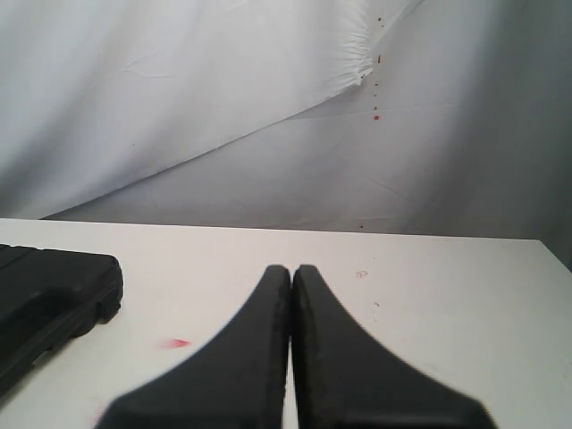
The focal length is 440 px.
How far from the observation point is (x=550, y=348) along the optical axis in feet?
1.499

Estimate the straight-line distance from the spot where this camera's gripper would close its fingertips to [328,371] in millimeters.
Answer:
55

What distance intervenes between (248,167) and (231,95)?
16.2cm

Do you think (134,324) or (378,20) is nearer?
(134,324)

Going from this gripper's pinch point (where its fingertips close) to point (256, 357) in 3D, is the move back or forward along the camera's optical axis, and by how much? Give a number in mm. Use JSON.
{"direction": "back", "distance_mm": 49}

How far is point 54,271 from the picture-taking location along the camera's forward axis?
1.591 ft

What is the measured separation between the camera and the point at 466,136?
3.021 ft

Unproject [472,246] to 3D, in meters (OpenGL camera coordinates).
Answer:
(0.283, -0.075, -0.669)

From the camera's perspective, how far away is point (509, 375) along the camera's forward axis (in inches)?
16.53

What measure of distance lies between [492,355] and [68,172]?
92.5cm

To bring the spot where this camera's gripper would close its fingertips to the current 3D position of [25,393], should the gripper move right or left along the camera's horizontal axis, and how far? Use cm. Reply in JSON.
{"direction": "left", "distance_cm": 23.2}

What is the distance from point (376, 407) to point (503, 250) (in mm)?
679

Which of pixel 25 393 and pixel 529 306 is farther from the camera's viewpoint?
pixel 529 306

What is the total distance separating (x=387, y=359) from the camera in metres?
0.071

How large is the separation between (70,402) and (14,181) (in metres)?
0.784

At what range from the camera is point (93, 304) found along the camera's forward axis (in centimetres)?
46.8

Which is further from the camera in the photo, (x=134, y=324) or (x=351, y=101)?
(x=351, y=101)

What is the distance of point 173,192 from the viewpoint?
3.348 ft

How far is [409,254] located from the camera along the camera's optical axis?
2.102ft

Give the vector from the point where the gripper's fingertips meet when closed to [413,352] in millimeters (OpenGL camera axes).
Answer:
(128, -124, -327)

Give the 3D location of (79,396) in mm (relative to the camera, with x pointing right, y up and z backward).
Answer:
(-181, -176, -392)

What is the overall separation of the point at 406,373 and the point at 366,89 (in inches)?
34.83

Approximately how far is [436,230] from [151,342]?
2.397 ft

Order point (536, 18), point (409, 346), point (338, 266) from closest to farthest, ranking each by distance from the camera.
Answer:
point (409, 346)
point (338, 266)
point (536, 18)

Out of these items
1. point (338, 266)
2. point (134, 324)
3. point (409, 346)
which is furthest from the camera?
point (338, 266)

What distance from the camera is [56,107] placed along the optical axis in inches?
37.17

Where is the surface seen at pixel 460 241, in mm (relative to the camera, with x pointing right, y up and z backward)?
(271, -70, -682)
